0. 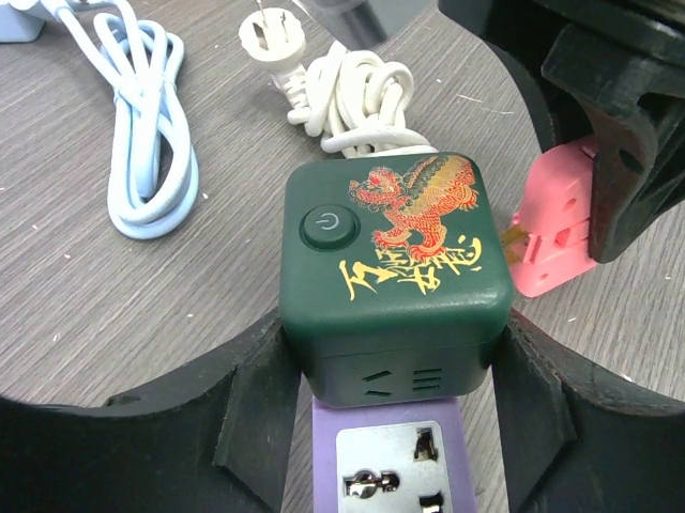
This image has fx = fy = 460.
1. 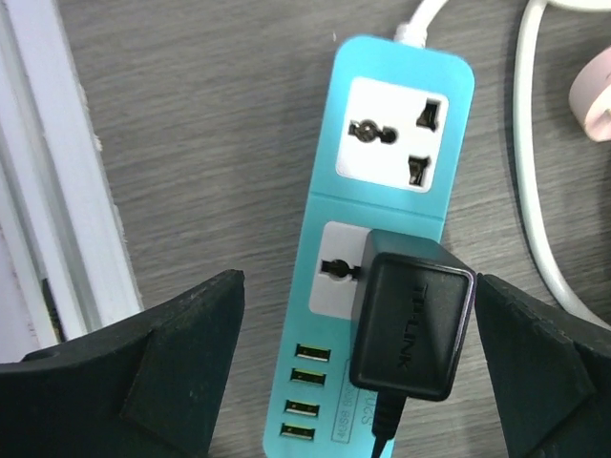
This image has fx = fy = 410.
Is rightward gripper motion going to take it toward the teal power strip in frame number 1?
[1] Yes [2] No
1
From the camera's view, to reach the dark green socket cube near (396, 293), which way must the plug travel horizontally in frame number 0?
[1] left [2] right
2
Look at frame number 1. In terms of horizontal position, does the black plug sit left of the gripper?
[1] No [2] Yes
1
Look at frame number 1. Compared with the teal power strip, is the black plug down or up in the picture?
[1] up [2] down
2
